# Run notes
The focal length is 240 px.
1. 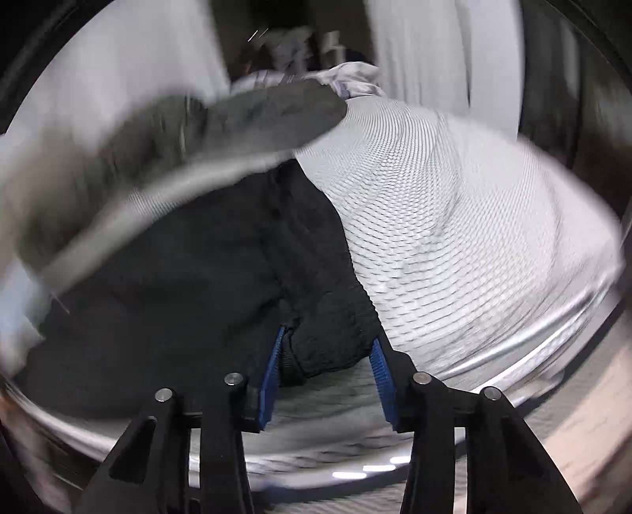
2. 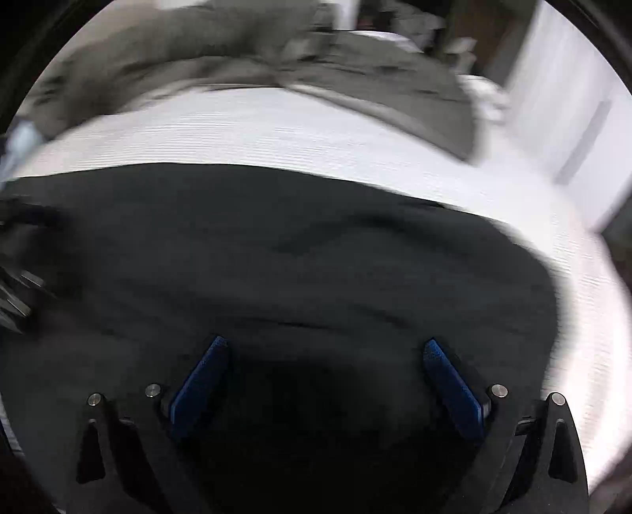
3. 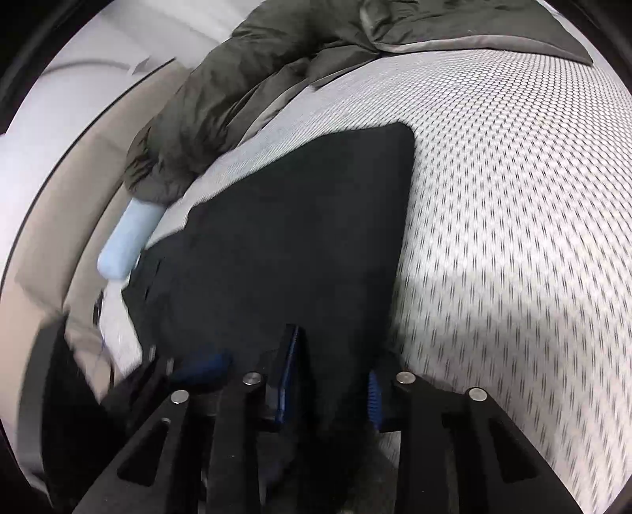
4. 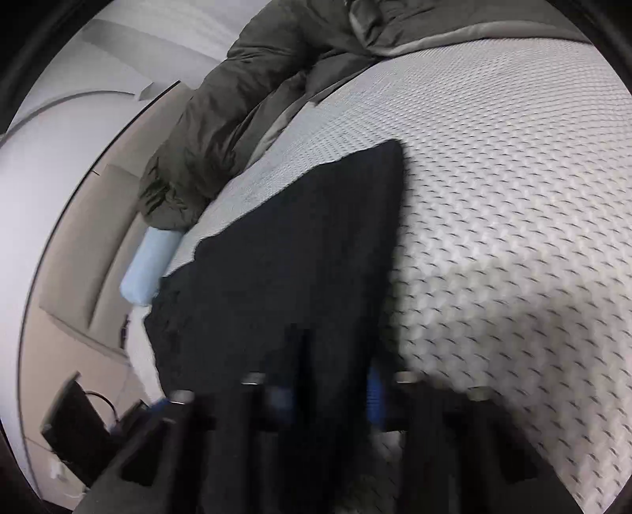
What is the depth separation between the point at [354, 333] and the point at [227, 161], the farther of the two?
Approx. 45.3 cm
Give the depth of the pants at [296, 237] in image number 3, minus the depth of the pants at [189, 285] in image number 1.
-5.1 cm
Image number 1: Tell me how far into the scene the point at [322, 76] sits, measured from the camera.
Approx. 101.4 cm
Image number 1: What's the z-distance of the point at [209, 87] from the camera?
Approx. 121.9 cm
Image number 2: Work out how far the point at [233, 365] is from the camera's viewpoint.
Approx. 9.8 cm
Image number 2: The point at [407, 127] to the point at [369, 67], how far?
Approx. 23.1 cm
